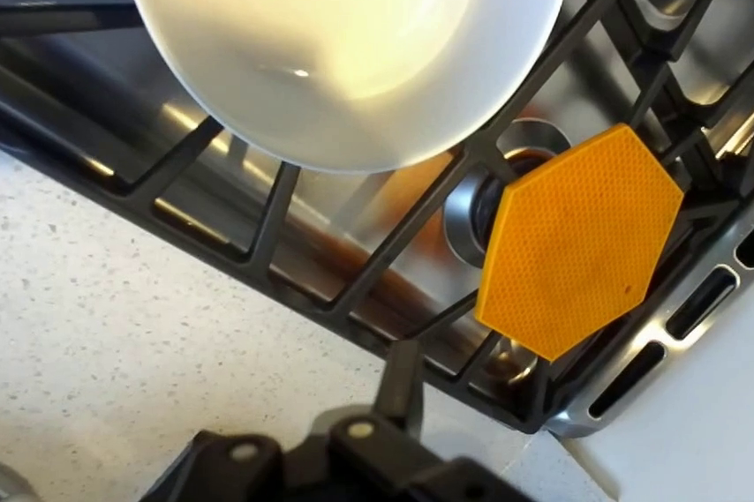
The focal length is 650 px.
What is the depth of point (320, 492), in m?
0.112
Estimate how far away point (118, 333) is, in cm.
37.6
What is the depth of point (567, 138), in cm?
49.8
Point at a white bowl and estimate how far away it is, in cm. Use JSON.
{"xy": [350, 66], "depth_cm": 31.4}
